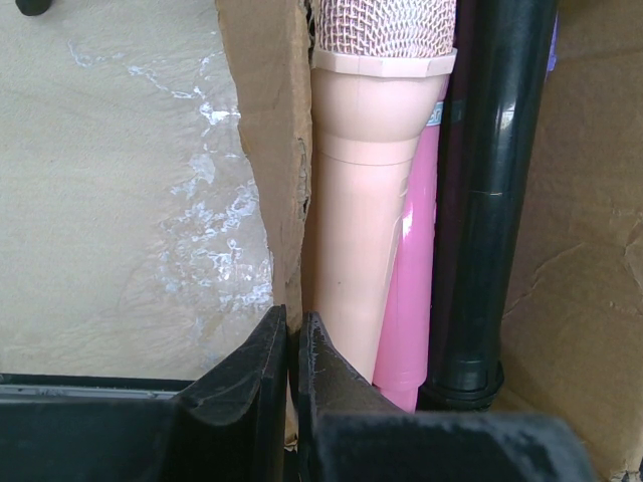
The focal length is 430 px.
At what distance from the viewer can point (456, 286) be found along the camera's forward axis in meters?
0.21

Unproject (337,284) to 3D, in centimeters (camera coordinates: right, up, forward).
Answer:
(0.6, -1.8, 17.4)

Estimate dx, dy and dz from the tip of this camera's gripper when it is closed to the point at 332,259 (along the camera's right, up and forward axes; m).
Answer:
(0.012, 0.018, 0.022)

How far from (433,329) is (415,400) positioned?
40mm

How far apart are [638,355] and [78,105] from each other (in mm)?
342

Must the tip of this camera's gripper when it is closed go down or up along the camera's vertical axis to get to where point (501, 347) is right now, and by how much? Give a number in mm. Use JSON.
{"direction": "down", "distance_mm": 40}

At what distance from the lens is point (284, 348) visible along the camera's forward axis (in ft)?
0.35

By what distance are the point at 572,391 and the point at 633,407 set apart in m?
0.03

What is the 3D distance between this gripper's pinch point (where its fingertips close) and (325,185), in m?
0.05

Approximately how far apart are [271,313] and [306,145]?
51 mm

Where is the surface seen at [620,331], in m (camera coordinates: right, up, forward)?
(0.139, -0.042, 0.201)

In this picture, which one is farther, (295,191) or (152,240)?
(152,240)

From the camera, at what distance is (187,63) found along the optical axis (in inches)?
10.65

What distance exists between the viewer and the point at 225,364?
92 millimetres

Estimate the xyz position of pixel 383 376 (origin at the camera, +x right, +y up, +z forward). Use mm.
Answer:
(31, -68, 217)

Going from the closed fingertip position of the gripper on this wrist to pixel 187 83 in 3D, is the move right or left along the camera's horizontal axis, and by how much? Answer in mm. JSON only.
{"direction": "left", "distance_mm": 77}

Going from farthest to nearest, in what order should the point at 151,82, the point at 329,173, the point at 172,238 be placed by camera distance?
the point at 172,238 > the point at 151,82 > the point at 329,173

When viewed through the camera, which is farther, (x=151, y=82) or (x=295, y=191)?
(x=151, y=82)

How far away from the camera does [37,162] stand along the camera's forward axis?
0.29 meters

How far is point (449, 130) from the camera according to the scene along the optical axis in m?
0.19

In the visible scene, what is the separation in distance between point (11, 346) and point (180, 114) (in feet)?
0.74

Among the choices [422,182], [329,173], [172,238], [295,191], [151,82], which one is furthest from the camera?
[172,238]

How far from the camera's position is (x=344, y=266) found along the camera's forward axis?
6.71 inches

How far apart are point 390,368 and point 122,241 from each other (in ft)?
0.68

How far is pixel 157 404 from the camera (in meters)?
0.03

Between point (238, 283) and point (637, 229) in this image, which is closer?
point (637, 229)

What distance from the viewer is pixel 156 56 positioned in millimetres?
269
